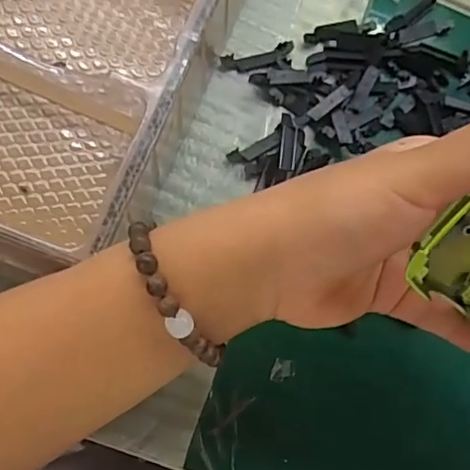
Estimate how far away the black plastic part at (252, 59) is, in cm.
30.0
